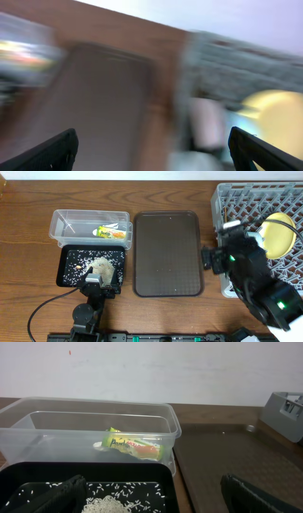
Quick check: fingertips to the flat brown serving tray @ (x=94, y=95), along the approach axis, how far? Tell me briefly.
30.7 cm or so.
Side offset from my fingertips to the flat brown serving tray @ (x=94, y=95)? Tell me briefly.
Roughly 15.7 cm left.
Should the end effector go left or right so it's aligned with the yellow plate @ (x=279, y=114)? Tell me briefly.
Right, judging by the image.
Would the yellow plate @ (x=279, y=114) remain out ahead of the end effector after it moves 20 cm forward?
yes
